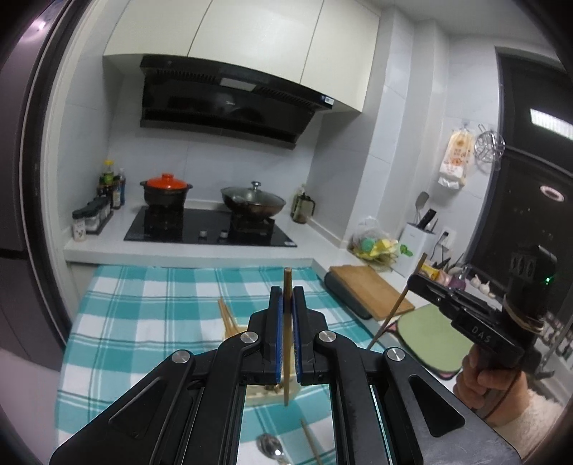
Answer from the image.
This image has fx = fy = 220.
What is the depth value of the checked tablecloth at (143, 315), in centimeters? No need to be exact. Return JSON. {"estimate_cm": 47}
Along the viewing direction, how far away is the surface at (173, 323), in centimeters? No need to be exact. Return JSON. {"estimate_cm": 49}
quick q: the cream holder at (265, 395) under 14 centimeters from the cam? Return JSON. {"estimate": false}
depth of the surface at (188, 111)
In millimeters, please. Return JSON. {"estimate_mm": 848}
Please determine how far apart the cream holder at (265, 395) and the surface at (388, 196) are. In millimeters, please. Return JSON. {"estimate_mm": 1053}
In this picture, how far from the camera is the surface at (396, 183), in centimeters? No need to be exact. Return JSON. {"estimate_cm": 100}
